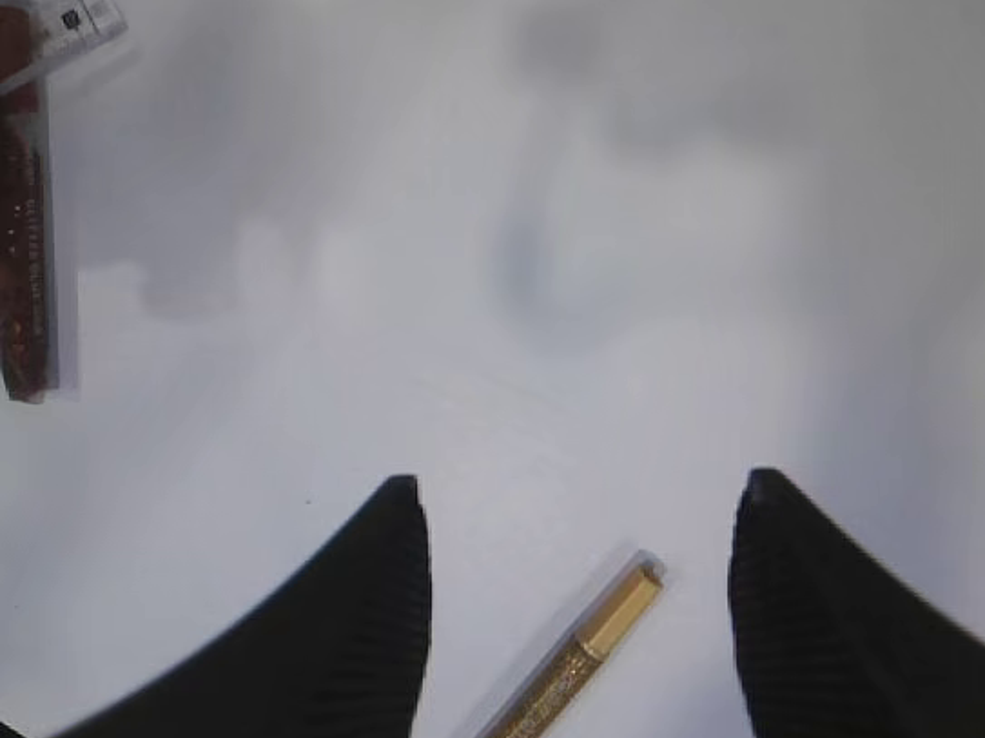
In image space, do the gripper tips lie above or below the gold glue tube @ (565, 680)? above
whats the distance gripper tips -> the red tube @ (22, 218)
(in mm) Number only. 265
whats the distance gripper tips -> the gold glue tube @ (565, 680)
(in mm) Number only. 208
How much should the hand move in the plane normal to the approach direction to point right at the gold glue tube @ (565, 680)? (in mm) 2 to the left, 167 down
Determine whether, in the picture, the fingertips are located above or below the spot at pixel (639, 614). above
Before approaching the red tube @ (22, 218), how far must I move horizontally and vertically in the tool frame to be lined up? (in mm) 181 to the left, 23 down
